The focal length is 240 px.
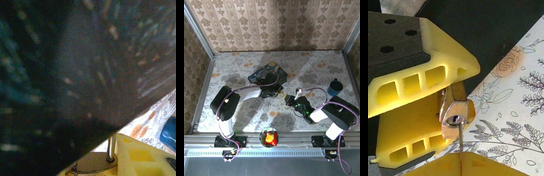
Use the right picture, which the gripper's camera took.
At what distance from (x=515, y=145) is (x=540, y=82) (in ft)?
0.154

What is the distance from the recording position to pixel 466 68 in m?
0.119

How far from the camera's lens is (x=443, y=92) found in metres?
0.125

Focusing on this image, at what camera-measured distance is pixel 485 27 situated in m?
0.180

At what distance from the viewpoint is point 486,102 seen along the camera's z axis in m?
0.200

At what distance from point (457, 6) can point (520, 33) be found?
62 millimetres

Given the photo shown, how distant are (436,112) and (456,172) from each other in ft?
0.215

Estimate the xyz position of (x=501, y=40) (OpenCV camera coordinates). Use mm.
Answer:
(38, -39, 192)

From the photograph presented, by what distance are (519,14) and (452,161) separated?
0.139 meters

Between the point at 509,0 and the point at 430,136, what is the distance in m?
0.114

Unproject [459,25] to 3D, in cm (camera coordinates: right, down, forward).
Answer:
(0.3, -4.6, 17.2)

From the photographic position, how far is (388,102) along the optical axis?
105mm

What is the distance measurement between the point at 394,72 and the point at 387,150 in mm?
46

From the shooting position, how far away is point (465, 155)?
0.087m

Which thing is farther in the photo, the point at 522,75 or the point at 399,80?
the point at 522,75

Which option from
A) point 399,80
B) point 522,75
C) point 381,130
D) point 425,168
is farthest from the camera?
point 522,75

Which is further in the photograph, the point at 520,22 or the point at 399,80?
the point at 520,22

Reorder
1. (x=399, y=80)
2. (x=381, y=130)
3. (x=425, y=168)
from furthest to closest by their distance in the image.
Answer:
(x=381, y=130)
(x=399, y=80)
(x=425, y=168)

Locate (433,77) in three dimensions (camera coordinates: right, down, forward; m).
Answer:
(-0.011, -0.005, 0.113)

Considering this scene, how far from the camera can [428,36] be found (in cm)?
11.1

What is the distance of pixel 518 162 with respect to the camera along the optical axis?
15.6cm

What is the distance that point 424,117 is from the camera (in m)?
0.137
